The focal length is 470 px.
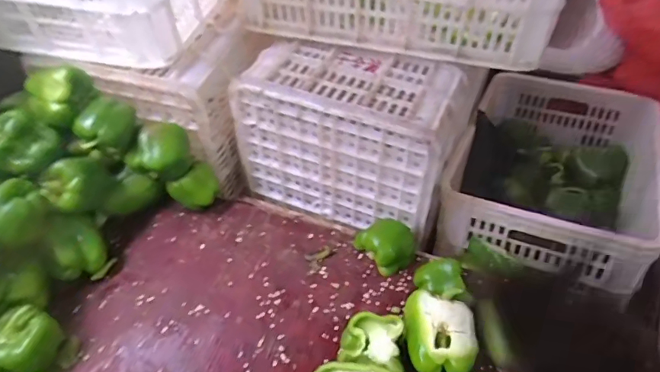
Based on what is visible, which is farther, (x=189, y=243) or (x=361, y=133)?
(x=189, y=243)

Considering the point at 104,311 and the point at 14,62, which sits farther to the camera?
the point at 14,62

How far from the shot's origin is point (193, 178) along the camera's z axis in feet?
2.575

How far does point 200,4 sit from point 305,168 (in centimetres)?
35.6

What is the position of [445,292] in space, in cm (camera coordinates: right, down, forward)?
(16.3, 15.0, 67.1)

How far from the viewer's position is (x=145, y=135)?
72.8 cm

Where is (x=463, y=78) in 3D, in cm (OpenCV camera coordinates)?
(20.8, -16.7, 73.7)

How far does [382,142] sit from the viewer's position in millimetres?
689

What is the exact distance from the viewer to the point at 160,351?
661mm

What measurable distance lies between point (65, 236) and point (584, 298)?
33.35 inches

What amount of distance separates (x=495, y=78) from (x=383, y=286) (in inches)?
21.15

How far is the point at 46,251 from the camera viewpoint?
0.674 meters

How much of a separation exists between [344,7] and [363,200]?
1.021 ft

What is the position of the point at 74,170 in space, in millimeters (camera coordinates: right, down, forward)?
(-379, -23, 705)

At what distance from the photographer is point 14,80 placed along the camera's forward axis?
0.811m

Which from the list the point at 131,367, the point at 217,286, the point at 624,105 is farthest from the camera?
the point at 624,105

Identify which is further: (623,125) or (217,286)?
(623,125)

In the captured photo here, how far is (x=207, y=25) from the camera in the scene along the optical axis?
87.0cm

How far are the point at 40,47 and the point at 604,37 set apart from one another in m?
1.114

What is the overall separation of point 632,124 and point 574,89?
14.3cm

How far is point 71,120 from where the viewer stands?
2.327ft

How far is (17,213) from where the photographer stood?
0.638 meters

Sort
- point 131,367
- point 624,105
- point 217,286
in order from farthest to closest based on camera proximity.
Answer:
point 624,105
point 217,286
point 131,367
